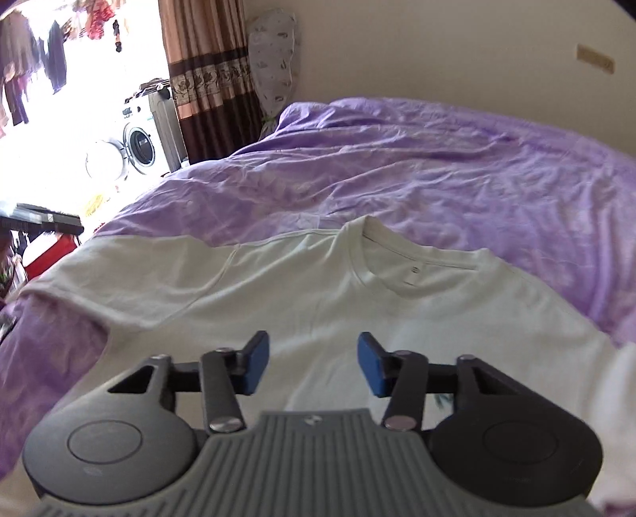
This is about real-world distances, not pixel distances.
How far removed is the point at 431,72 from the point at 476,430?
1.806 m

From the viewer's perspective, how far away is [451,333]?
26.8cm

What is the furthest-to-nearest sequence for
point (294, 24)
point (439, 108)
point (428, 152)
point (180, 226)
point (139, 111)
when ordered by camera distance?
point (139, 111) → point (294, 24) → point (439, 108) → point (428, 152) → point (180, 226)

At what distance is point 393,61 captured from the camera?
137.7 cm

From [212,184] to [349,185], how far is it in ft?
0.787

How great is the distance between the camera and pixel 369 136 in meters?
0.611

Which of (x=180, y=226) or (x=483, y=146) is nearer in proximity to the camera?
(x=180, y=226)

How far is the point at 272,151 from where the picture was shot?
0.604 m

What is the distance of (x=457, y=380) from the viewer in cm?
7.7

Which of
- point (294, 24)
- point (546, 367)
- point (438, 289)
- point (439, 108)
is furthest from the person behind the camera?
point (294, 24)

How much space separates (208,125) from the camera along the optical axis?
1415 millimetres

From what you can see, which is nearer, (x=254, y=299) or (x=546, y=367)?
(x=546, y=367)

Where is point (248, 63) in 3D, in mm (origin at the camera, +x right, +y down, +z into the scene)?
(-410, -1280, 1510)

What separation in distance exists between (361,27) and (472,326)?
180.9 cm

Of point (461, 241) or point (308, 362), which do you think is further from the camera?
point (461, 241)

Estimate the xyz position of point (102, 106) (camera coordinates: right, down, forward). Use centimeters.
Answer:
(-172.5, -131.9, 170.2)

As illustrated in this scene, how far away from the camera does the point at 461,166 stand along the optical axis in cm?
52.0

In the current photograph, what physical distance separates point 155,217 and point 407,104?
817 millimetres

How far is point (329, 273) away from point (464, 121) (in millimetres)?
717

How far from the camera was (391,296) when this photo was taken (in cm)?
31.3

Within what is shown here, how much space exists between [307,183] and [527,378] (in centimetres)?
42.6

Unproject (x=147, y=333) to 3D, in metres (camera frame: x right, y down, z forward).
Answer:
(-0.184, 0.073, 0.288)

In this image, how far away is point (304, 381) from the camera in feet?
0.818
